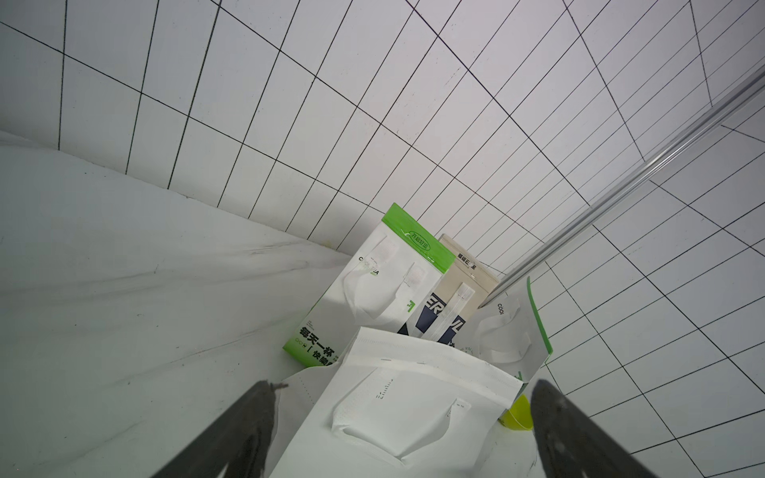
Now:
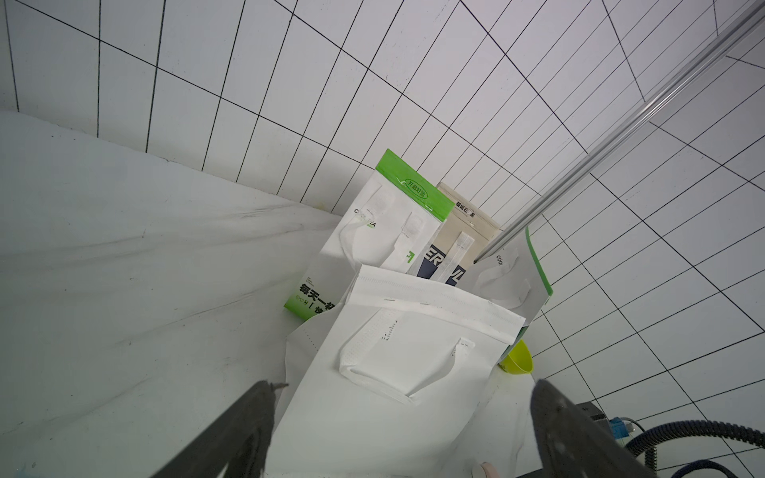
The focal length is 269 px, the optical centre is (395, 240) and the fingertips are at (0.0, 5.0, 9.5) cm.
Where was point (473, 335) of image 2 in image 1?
[469, 396]
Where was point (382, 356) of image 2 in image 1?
[376, 415]
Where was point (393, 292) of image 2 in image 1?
[390, 353]
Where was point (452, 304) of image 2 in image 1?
[448, 364]
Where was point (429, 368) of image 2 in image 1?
[423, 429]
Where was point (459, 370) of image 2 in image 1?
[454, 433]
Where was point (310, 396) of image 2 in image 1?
[301, 454]
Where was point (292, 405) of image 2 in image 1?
[281, 463]
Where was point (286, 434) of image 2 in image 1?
out of view
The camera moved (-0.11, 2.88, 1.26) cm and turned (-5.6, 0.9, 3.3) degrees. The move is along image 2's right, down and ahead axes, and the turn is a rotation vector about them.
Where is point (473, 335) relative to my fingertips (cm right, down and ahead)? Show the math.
Same point in image 1: (469, 396)
Lens distortion: small, but non-square pixels can throw off triangulation
Depth ≈ 30.7 cm
Right of the camera ≈ 8.9 cm
Down from the camera ≈ 10.2 cm
Offset = (right, down, depth) − fingertips = (8.9, 10.2, 30.7) − (0.0, 5.0, 9.5) = (8.9, 5.2, 21.2) cm
Would closing now pinch that exact spot? no
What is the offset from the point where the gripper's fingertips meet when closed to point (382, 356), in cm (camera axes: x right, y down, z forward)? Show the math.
Same point in image 1: (376, 415)
Lens distortion: small, but non-square pixels can throw off triangulation
Depth ≈ 27.3 cm
Right of the camera ≈ -1.3 cm
Down from the camera ≈ 11.0 cm
Offset = (right, down, depth) − fingertips = (-1.3, 11.0, 27.3) − (0.0, 5.0, 9.5) = (-1.3, 6.0, 17.8) cm
Would closing now pinch that exact spot? no
